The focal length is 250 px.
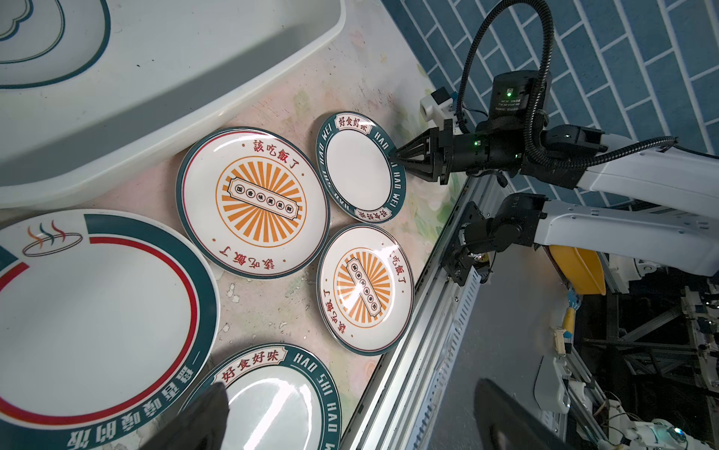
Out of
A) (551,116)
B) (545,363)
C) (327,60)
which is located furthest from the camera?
(545,363)

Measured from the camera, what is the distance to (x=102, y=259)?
229mm

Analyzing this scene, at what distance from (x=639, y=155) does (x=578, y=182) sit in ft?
0.19

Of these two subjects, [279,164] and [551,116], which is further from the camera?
[551,116]

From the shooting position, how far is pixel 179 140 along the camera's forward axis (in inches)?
8.52

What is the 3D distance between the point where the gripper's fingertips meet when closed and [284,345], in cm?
21.3

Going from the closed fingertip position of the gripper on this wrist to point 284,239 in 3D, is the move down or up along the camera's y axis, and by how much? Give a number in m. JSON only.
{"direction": "up", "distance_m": 0.057}

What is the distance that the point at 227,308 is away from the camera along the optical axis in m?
0.28

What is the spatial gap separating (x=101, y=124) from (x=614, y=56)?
822mm

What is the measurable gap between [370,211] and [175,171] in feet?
0.88

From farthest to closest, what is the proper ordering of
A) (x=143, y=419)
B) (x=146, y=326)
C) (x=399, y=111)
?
(x=399, y=111)
(x=146, y=326)
(x=143, y=419)

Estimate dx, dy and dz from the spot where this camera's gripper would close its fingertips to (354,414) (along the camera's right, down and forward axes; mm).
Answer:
(7, 164, 251)

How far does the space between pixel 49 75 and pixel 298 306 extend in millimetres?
317

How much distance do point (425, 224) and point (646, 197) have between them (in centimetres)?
28.8

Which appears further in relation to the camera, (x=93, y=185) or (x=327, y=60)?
(x=327, y=60)

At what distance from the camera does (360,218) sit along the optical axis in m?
0.40

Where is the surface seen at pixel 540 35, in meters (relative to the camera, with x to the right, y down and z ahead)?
(0.391, -0.401, 0.518)

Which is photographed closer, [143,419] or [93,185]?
[93,185]

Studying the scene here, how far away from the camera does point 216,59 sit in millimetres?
321

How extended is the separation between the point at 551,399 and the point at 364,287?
54.8cm

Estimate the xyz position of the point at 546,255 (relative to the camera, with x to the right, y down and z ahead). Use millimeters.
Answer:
(616, 30, 786)

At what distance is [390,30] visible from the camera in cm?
56.0

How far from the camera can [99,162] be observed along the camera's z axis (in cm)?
17.3

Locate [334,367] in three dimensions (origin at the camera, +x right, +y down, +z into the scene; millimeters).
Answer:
(-20, 153, 340)

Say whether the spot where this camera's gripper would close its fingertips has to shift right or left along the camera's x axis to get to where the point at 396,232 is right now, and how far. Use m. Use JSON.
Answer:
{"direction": "right", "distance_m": 0.083}

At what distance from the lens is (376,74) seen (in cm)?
50.2

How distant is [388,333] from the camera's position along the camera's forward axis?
0.39 metres
